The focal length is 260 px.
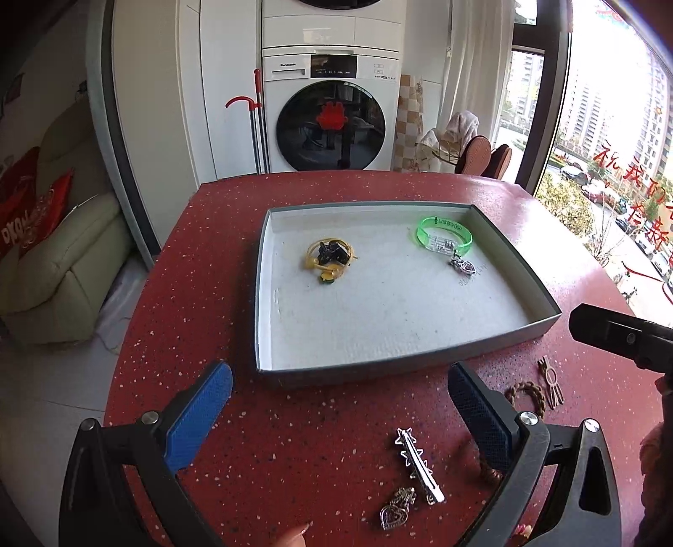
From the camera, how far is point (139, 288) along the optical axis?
3.109ft

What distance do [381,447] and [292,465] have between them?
0.209 ft

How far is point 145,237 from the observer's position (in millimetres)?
874

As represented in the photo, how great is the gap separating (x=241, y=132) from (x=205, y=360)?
110.9 cm

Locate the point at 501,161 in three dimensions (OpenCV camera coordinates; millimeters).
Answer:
(619, -484, 767)

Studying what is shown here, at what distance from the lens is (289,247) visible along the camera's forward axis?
29.8cm

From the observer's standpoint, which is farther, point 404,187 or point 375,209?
point 404,187

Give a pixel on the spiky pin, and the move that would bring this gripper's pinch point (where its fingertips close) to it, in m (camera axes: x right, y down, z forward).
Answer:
(419, 471), offset (0.054, 0.088, 0.006)

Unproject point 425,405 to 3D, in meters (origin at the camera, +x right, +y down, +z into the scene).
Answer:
(0.067, 0.091, 0.178)

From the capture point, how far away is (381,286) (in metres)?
0.257

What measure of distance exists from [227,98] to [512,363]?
124.9 cm

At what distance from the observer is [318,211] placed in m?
0.311

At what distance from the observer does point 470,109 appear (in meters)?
0.861

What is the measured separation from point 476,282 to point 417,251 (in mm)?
80

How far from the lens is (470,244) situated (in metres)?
0.295

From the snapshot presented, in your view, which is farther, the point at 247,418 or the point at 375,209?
the point at 375,209

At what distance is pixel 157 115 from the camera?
556 mm

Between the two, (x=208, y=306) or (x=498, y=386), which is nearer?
(x=498, y=386)
